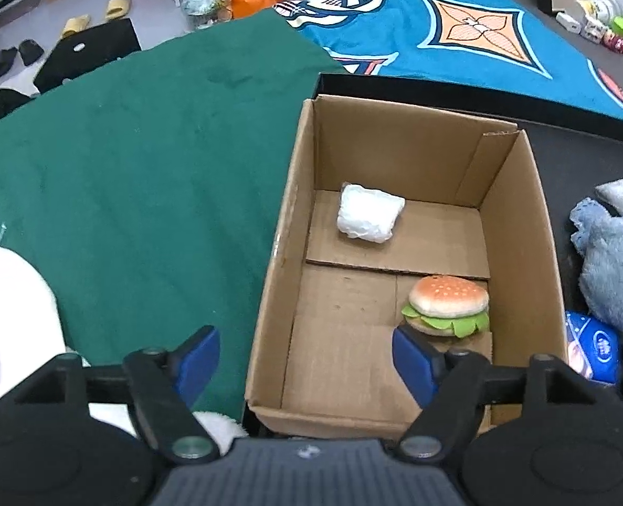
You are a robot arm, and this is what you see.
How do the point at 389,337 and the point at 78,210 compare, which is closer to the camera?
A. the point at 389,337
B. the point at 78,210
A
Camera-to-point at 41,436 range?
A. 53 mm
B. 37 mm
A
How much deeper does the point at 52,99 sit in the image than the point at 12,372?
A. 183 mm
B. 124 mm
A
